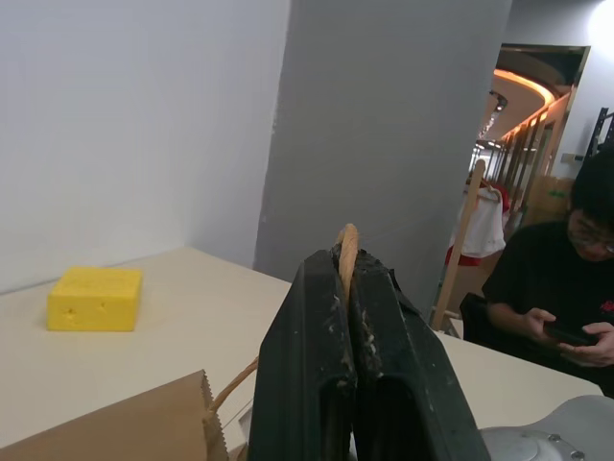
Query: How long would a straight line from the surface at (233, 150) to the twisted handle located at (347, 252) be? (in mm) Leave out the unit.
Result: 814
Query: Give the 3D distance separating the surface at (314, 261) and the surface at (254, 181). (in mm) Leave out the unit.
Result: 905
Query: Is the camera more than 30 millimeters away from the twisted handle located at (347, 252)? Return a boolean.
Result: true
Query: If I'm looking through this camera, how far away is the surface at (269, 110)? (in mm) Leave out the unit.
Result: 936
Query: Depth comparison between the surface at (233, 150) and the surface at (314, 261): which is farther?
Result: surface at (233, 150)
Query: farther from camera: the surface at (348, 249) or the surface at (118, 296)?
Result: surface at (118, 296)
